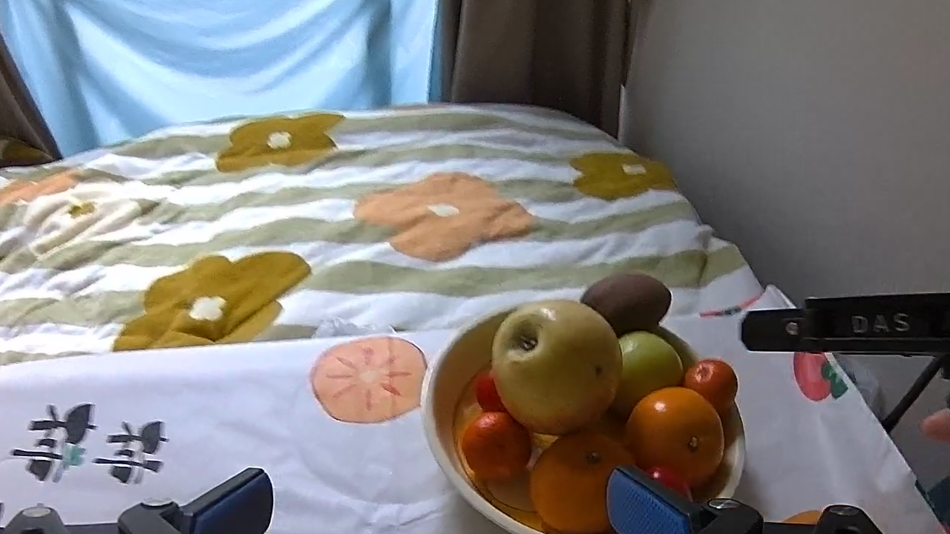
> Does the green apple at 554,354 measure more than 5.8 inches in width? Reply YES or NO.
NO
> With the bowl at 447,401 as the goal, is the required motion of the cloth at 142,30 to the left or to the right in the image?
Right
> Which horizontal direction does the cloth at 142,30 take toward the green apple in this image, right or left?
Right
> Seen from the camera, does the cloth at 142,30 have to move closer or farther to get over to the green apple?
Closer
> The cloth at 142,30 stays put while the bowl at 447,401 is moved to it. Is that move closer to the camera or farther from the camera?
Farther
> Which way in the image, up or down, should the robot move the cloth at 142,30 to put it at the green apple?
Down
